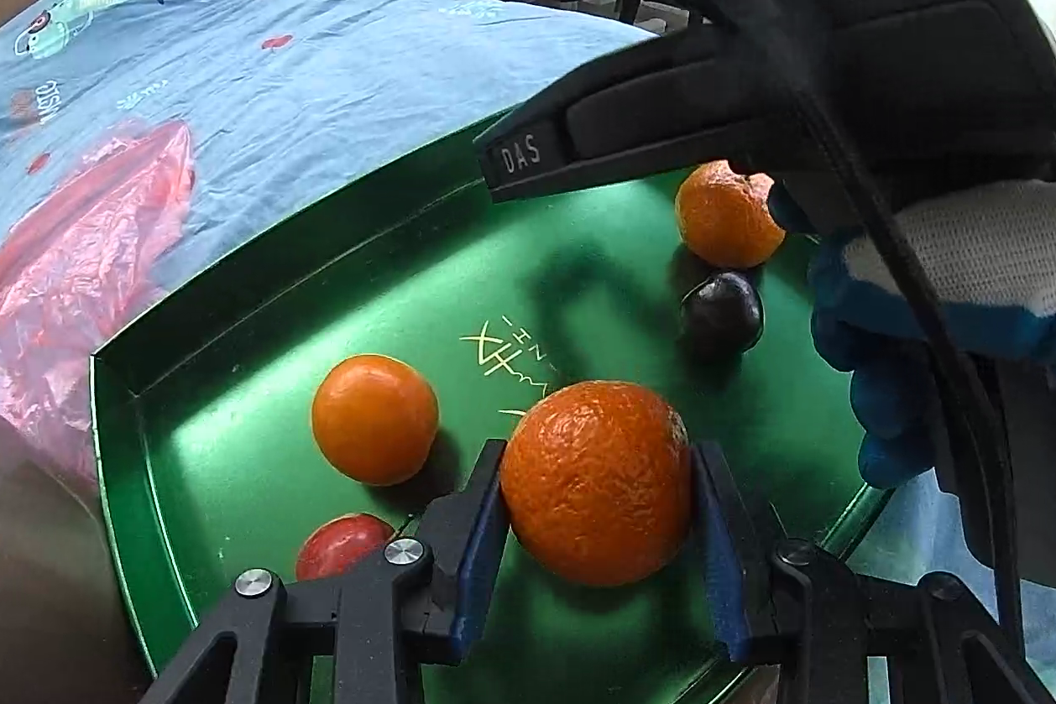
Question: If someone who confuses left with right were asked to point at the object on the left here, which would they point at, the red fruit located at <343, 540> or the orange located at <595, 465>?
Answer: the orange

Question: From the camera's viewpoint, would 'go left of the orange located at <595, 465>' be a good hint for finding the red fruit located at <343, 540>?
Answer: yes

